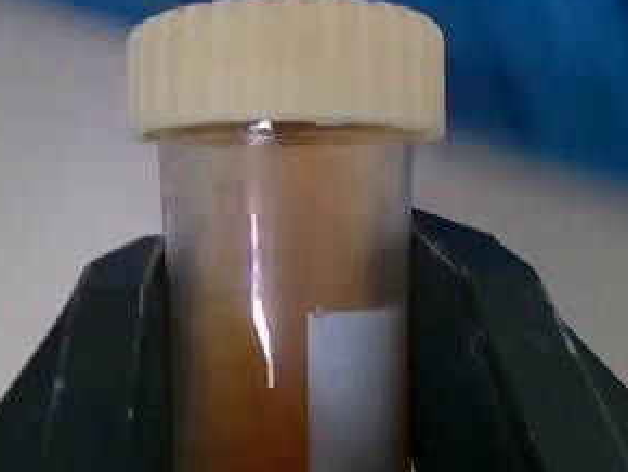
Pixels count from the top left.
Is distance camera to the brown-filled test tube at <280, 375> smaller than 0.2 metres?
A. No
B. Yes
B
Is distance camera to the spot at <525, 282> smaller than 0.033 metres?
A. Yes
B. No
B
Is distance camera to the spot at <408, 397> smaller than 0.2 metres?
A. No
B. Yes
B
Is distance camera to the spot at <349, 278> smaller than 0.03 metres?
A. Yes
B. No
B
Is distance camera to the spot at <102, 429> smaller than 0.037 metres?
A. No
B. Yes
A
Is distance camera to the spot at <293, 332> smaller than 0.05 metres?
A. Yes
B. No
B
